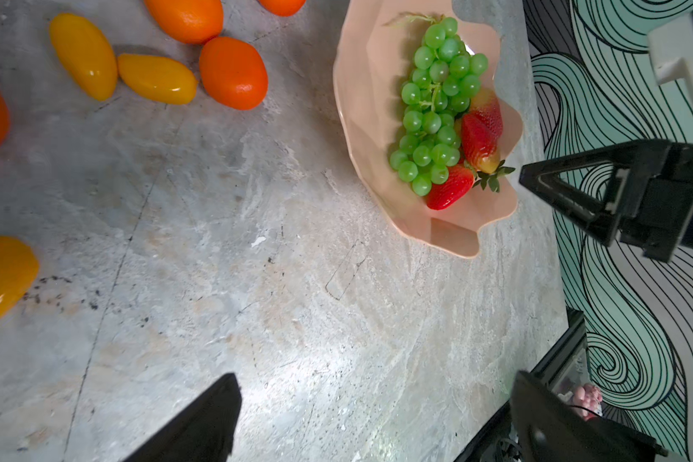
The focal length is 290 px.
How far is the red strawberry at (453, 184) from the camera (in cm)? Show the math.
Real size: about 5.2 cm
Edges: (432, 209), (468, 168)
Size in the image = sqrt((468 - 432)^2 + (209 - 168)^2) = 55 px
Distance = focal length * real size / size in the image = 290 * 5.2 / 55 = 27.4 cm
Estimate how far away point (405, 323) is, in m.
0.299
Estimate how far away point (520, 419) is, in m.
0.088
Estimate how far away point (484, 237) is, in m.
0.396
